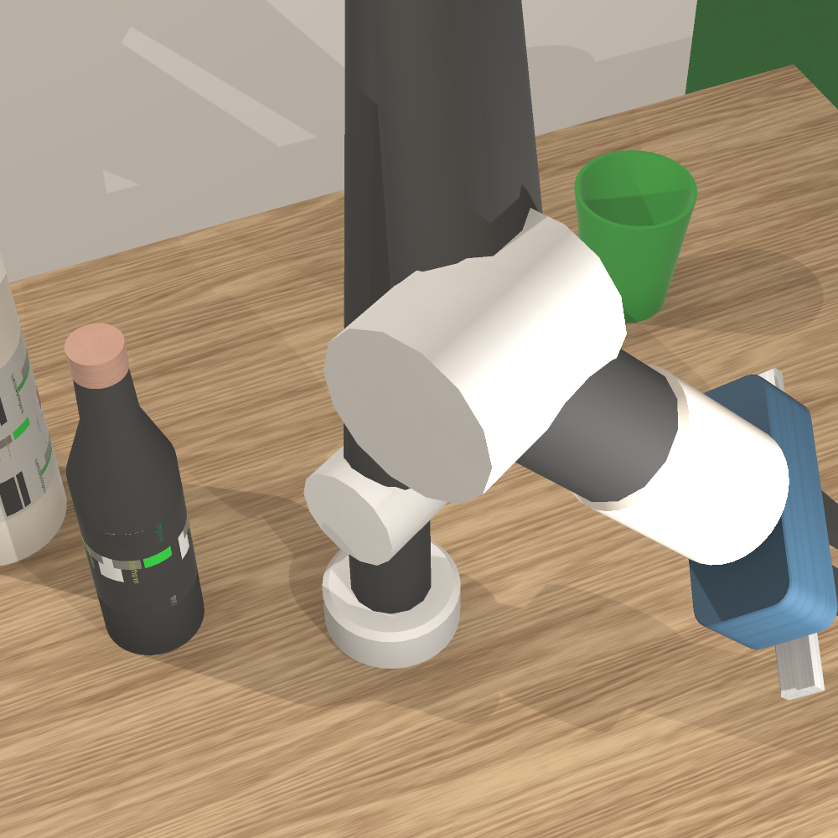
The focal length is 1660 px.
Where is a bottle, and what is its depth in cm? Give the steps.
Position in the image: (129, 503)
Endpoints: (72, 499), (180, 478)
Span in pixels = sqrt((180 - 72)^2 + (499 - 478)^2) = 110 px
Actual span ≈ 5.8 cm
Distance from the camera = focal length * actual span / span in pixels = 1660 * 5.8 / 110 = 87.5 cm
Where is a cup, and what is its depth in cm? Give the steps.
Position in the image: (635, 202)
Endpoints: (576, 217), (679, 250)
Span in pixels = sqrt((679 - 576)^2 + (250 - 217)^2) = 108 px
Actual span ≈ 7.4 cm
Distance from the camera = focal length * actual span / span in pixels = 1660 * 7.4 / 108 = 113.7 cm
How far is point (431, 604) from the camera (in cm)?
96.2
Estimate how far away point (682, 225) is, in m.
1.102
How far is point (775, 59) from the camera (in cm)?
268.5
